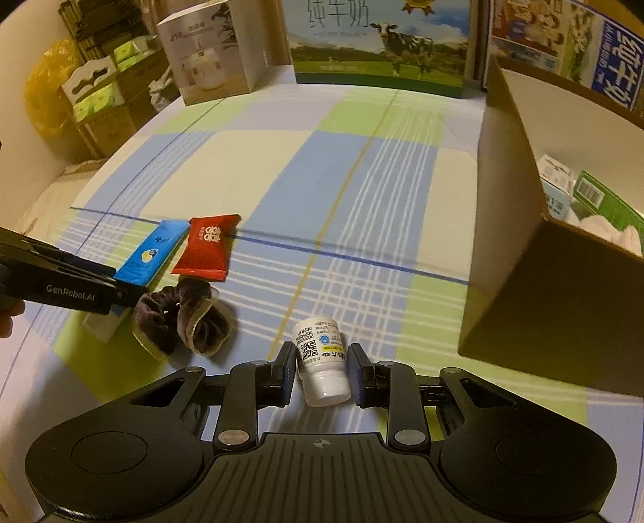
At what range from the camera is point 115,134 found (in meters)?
0.89

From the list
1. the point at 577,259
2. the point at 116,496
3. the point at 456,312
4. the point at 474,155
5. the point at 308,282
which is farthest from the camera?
the point at 474,155

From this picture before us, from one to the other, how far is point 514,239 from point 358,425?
0.12m

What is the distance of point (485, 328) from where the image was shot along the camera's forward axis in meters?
0.14

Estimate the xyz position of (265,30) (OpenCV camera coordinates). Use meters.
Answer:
(-0.106, -0.479, 0.429)

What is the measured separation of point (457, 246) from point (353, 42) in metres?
0.35

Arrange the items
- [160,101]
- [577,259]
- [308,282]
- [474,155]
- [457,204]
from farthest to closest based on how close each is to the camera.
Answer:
[160,101] → [474,155] → [457,204] → [308,282] → [577,259]

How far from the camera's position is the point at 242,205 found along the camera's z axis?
0.27 metres

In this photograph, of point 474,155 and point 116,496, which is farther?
point 474,155

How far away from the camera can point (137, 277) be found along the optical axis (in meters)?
0.22

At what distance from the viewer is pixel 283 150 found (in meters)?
0.31

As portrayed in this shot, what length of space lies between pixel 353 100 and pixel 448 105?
0.14m

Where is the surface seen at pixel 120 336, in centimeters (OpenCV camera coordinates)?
(-16.4, 4.8, 20.4)

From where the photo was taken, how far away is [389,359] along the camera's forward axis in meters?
0.18

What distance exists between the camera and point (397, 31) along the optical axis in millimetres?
307

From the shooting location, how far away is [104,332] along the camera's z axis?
0.619ft

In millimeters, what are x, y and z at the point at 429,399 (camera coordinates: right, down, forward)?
(34, 38, 84)

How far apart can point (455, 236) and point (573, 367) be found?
136 mm

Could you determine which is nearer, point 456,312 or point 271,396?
point 271,396

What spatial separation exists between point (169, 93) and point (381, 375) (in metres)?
1.20

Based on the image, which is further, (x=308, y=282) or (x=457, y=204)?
(x=457, y=204)

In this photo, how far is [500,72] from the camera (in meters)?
0.15

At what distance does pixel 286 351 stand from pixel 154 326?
0.10m
